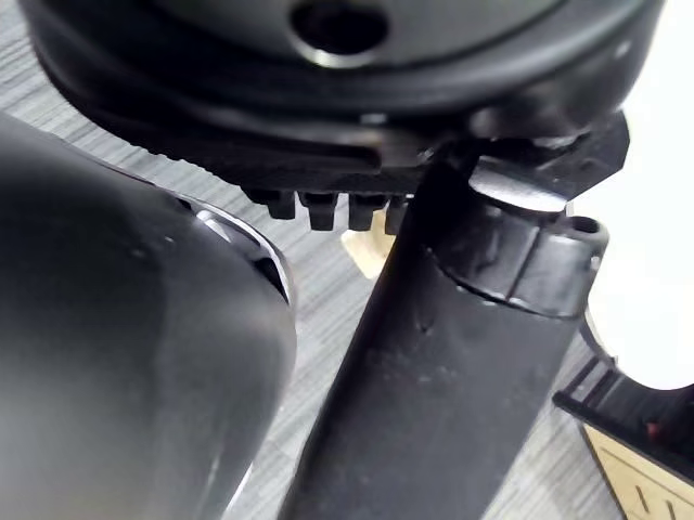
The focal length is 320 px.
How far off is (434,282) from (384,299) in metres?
0.012

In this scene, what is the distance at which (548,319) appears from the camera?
0.205ft

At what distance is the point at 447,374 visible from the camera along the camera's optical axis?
0.211 feet

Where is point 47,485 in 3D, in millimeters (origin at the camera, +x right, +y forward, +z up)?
(-98, 99, -65)

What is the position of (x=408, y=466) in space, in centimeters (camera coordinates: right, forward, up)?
(1.0, 6.7, -3.9)

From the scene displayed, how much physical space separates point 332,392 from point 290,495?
2.9 cm

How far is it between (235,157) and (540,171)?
0.057m

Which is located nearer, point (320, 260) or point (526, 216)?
point (526, 216)

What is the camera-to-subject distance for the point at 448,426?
0.065 m

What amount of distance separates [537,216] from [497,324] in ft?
0.071

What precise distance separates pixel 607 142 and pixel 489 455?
0.066m

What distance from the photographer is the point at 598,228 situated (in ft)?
0.209

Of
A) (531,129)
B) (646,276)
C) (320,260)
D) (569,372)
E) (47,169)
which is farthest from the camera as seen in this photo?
(569,372)

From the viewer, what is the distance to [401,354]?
6.7 cm

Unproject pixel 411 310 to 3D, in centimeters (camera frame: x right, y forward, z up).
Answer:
(1.0, 6.6, -0.6)

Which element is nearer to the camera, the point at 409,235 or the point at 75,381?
the point at 409,235

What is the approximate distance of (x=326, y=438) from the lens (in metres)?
0.073

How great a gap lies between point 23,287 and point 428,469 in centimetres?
13.1

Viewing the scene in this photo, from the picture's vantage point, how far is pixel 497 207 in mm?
60

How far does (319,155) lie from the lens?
0.194ft

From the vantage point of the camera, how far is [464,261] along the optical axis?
62 mm

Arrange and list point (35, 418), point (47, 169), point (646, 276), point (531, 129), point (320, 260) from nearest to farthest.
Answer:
point (531, 129), point (35, 418), point (47, 169), point (646, 276), point (320, 260)

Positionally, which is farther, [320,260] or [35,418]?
[320,260]
